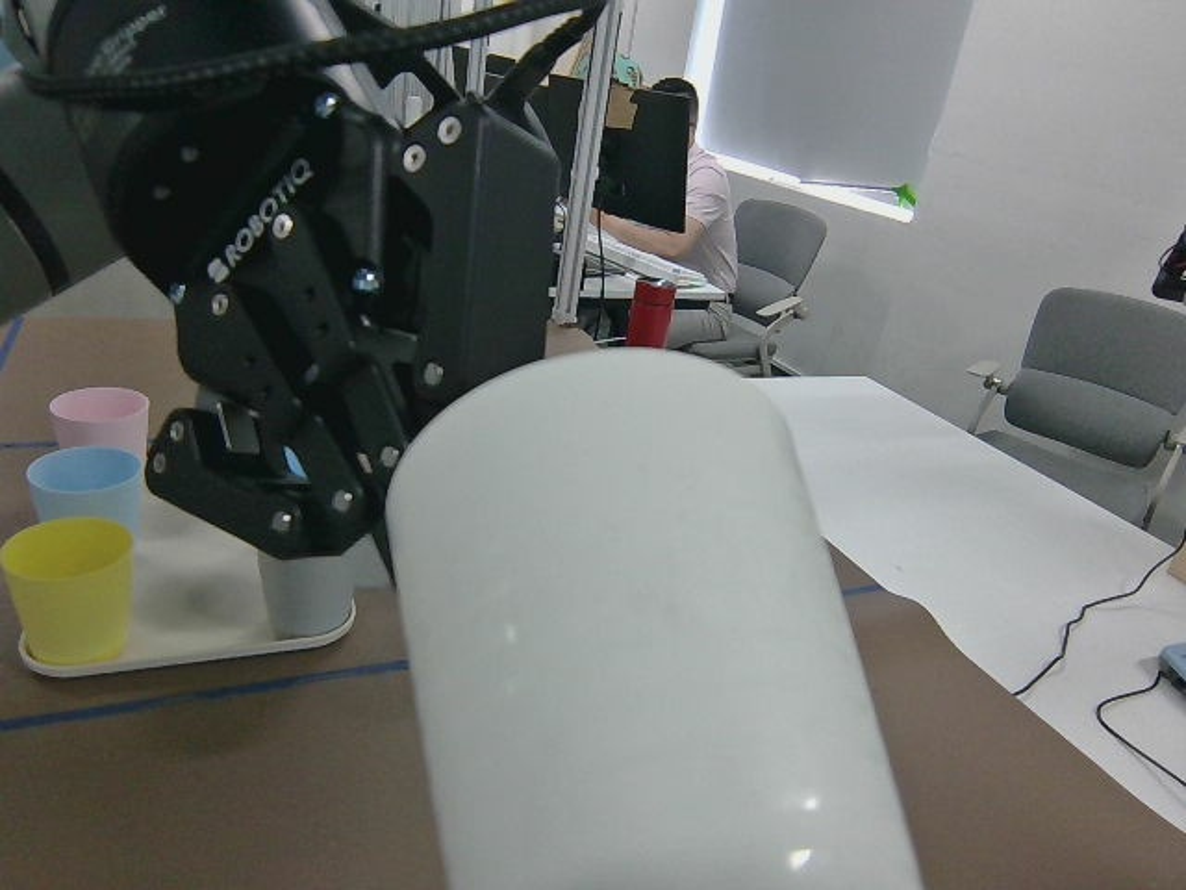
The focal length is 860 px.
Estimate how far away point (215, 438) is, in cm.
21.9
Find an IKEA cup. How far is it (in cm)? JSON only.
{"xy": [67, 566], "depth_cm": 59.1}
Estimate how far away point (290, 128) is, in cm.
19.4
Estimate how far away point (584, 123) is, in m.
1.291
